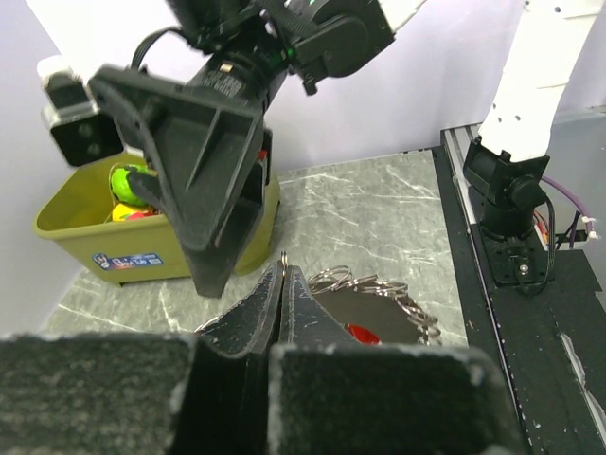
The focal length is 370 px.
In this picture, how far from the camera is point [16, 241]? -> Maybe 63.4 cm.
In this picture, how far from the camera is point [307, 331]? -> Maybe 8.2 cm.
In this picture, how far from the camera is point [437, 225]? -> Maybe 58.3 cm.
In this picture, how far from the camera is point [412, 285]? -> Maybe 51.7 cm.
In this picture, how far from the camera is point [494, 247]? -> Maybe 51.0 cm.
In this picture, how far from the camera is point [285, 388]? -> Maybe 3.1 cm.
